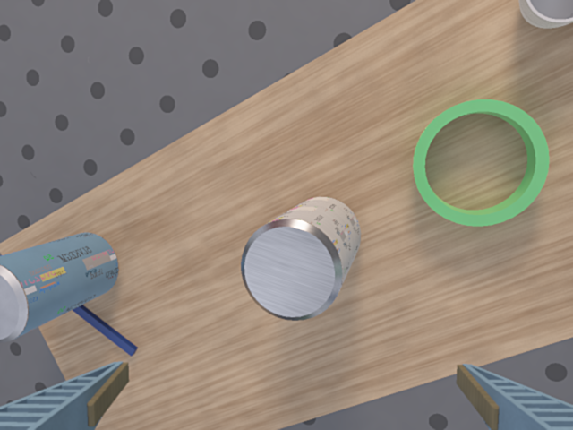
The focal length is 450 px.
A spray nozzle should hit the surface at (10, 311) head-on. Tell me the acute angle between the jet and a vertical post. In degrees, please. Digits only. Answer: 0
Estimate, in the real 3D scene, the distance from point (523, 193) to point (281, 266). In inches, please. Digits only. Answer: 7.4
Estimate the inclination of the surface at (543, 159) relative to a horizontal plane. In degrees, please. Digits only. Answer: 0
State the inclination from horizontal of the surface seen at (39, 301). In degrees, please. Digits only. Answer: 90
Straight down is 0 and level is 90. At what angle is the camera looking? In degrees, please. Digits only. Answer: 18
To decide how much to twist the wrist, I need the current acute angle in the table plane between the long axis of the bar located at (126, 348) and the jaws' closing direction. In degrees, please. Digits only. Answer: 32
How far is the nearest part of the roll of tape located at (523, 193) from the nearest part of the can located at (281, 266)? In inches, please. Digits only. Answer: 2.2
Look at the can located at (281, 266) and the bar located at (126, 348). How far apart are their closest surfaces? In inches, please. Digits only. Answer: 7.8
